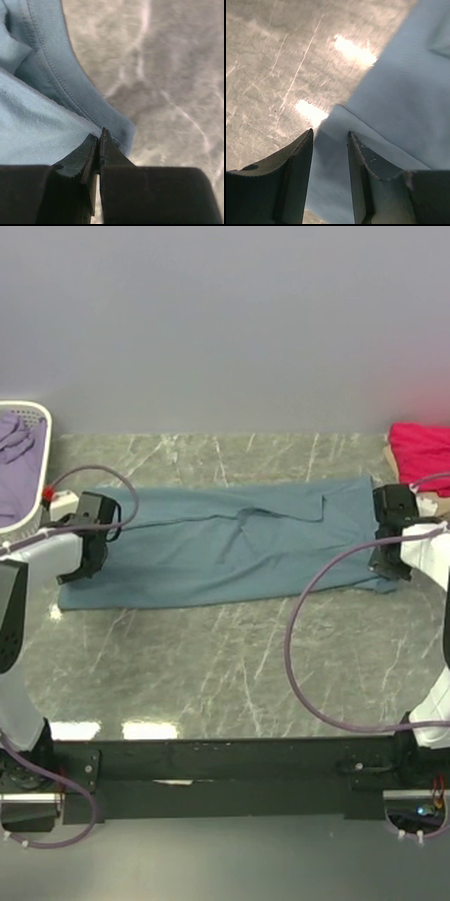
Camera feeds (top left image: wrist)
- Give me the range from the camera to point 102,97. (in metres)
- 0.159 metres
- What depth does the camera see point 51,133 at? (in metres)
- 0.153 metres
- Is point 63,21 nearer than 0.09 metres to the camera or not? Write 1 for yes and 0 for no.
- 0
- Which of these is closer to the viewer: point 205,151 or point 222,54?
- Point 222,54
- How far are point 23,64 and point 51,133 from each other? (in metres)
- 0.060 metres
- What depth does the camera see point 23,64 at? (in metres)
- 0.143 metres
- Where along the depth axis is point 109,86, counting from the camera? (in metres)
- 0.157 metres
